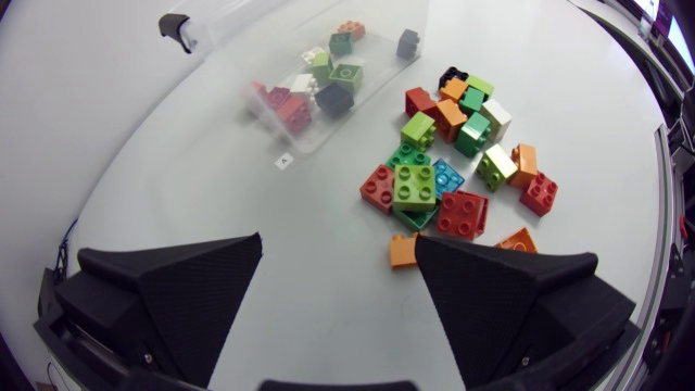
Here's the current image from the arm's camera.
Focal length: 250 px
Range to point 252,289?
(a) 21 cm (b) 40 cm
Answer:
a
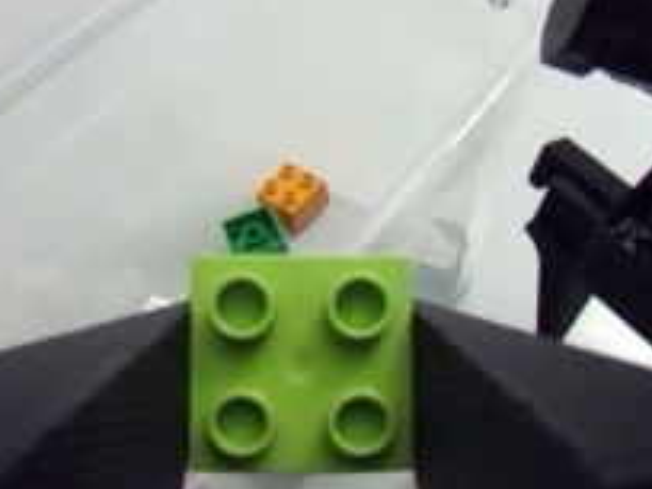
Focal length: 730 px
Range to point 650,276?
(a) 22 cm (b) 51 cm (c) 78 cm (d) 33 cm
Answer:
a
